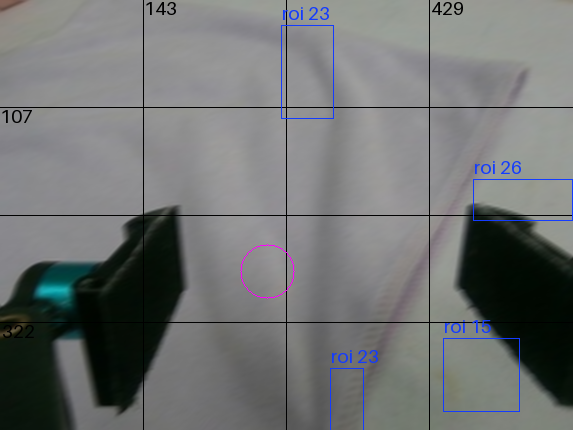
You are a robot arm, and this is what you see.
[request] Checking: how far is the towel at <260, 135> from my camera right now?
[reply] The camera is separated from the towel at <260, 135> by 22.1 cm.
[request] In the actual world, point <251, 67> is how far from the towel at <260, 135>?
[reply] The distance of point <251, 67> from the towel at <260, 135> is about 7.7 cm.
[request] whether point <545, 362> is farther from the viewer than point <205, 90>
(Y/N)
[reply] N.
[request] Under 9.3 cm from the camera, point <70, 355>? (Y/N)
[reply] N.
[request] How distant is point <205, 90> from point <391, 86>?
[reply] Point <391, 86> and point <205, 90> are 12.0 cm apart.
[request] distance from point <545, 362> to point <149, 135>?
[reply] Point <545, 362> and point <149, 135> are 21.9 cm apart.
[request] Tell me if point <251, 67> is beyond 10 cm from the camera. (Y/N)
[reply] Y.
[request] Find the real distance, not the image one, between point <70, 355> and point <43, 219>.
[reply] The vector from point <70, 355> to point <43, 219> has a length of 8.7 cm.
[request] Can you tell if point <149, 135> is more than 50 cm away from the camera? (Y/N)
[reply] N.
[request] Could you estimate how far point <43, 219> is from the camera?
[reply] The z-distance from the camera to point <43, 219> is 19.5 cm.
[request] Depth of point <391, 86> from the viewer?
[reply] Point <391, 86> has a depth from the camera of 23.9 cm.
